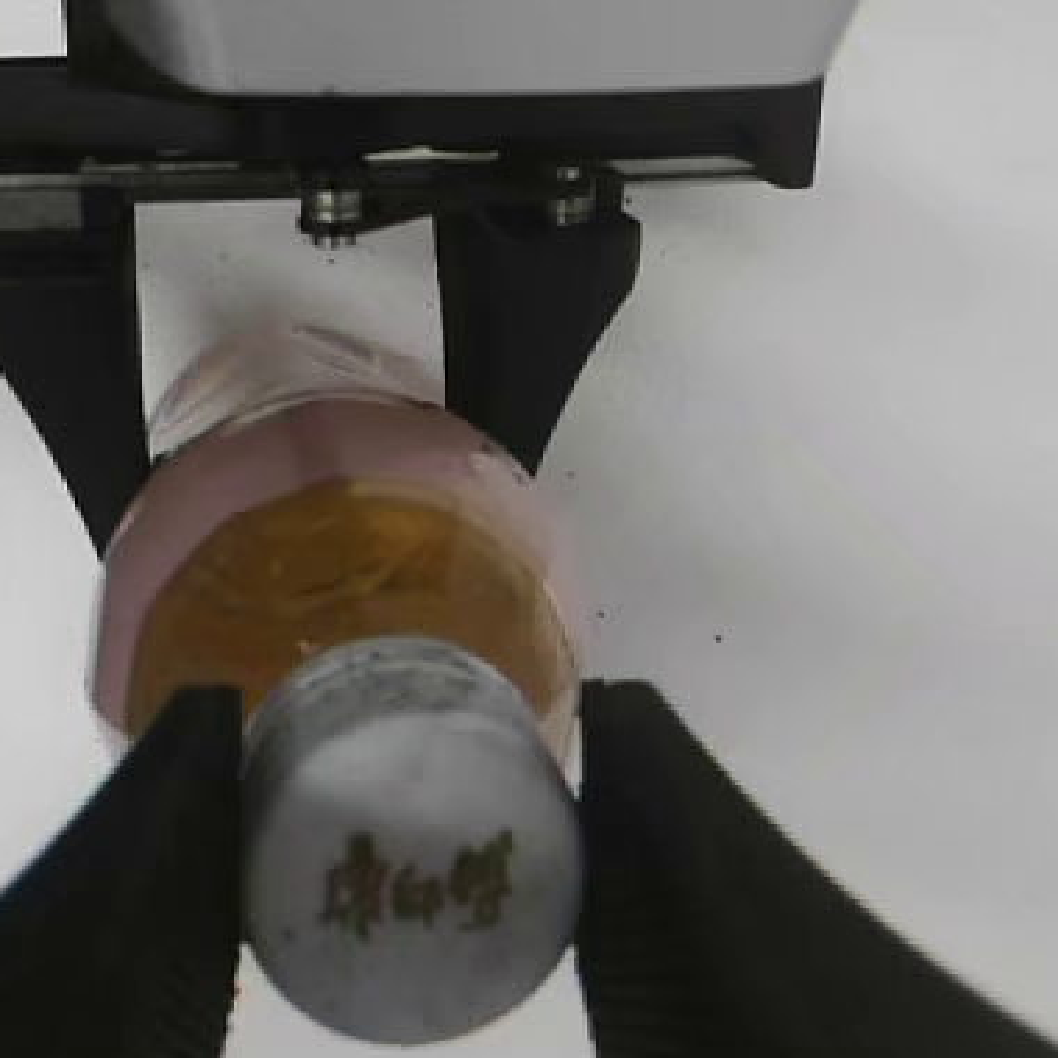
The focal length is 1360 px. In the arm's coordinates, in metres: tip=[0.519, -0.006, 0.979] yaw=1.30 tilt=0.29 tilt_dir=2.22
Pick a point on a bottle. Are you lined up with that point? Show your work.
Bottle: pixel (338, 572)
Going straight down, the gripper lands at: (417, 791)
Error right in the picture ≈ -0.003 m
Error up in the picture ≈ 0.014 m
Picture right, in the arm's axes = (cos(yaw), sin(yaw)) = (cos(1.30), sin(1.30)) = (0.267, 0.964)
Picture up, in the arm's axes = (-sin(yaw), cos(yaw)) = (-0.964, 0.267)
Move = error right · picture right + error up · picture up = -0.003 · (0.267, 0.964) + 0.014 · (-0.964, 0.267) = (-0.014, 0.001) m
Target = tip + move = (0.519, -0.006) + (-0.014, 0.001) = (0.505, -0.005) m
Distance to move = √((-0.014)² + 0.001²) = 0.014 m
Lined up (within 0.02 m)? 0.014 < 0.02, so yes
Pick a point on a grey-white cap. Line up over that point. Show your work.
Grey-white cap: pixel (413, 870)
Going straight down, the gripper lands at: (417, 791)
Error right in the picture ≈ -0.003 m
Error up in the picture ≈ 0.000 m
Picture right, in the arm's axes = (cos(yaw), sin(yaw)) = (cos(1.30), sin(1.30)) = (0.267, 0.964)
Picture up, in the arm's axes = (-sin(yaw), cos(yaw)) = (-0.964, 0.267)
Move = error right · picture right + error up · picture up = -0.003 · (0.267, 0.964) + 0.000 · (-0.964, 0.267) = (-0.001, -0.003) m
Target = tip + move = (0.519, -0.006) + (-0.001, -0.003) = (0.518, -0.009) m
Distance to move = √((-0.001)² + (-0.003)²) = 0.003 m
Already lined up (within 0.02 m)? 0.003 < 0.02, so yes
